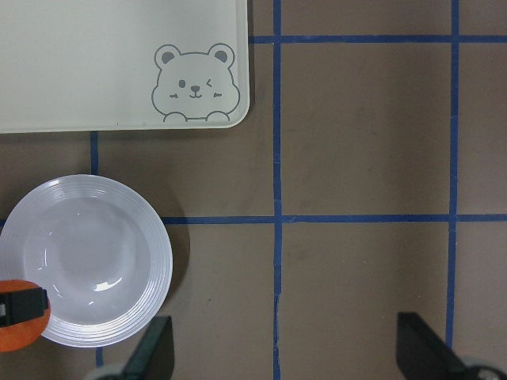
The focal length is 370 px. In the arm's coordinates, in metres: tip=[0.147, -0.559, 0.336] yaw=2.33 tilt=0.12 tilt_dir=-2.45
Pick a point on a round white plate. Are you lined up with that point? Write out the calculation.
Round white plate: pixel (83, 237)
Going straight down, the gripper lands at: (263, 235)
Offset right in the picture ≈ -0.239 m
Offset up in the picture ≈ 0.004 m
Picture right, in the arm's axes = (cos(yaw), sin(yaw)) = (cos(2.33), sin(2.33)) = (-0.688, 0.725)
Picture up, in the arm's axes = (-sin(yaw), cos(yaw)) = (-0.725, -0.688)
Move = offset right · picture right + offset up · picture up = -0.239 · (-0.688, 0.725) + 0.004 · (-0.725, -0.688) = (0.162, -0.176) m
New position = tip + move = (0.147, -0.559) + (0.162, -0.176) = (0.309, -0.735) m
Distance to move = √(0.162² + (-0.176)²) = 0.239 m
Lined up (within 0.02 m)? 0.239 ≥ 0.02, so no
